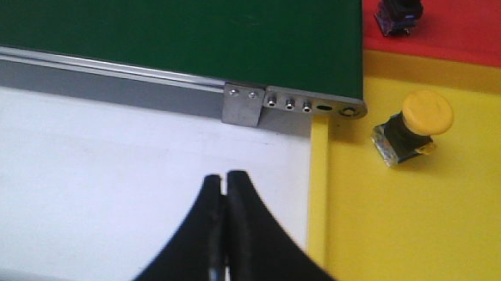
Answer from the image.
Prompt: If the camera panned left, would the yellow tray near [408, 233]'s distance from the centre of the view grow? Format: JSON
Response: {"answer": "yes"}

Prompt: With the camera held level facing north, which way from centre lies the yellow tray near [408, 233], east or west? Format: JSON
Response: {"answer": "east"}

